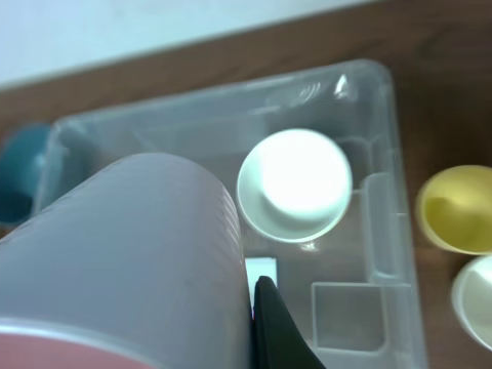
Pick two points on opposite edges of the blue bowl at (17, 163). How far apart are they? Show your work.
True size ≈ 15.7 cm
Edge pixels: (0, 223), (27, 126)
Apparent size = √((27 − 0)² + (223 − 126)²) = 101 px
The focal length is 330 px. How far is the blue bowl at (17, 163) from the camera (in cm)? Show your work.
Distance = focal length × true size / apparent size = 330 × 15.7 / 101 = 51.3 cm
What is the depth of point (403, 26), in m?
0.419
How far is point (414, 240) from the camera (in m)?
0.352
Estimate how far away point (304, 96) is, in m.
0.309
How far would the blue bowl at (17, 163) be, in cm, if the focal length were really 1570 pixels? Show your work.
Distance = focal length × true size / apparent size = 1570 × 15.7 / 101 = 244.0 cm
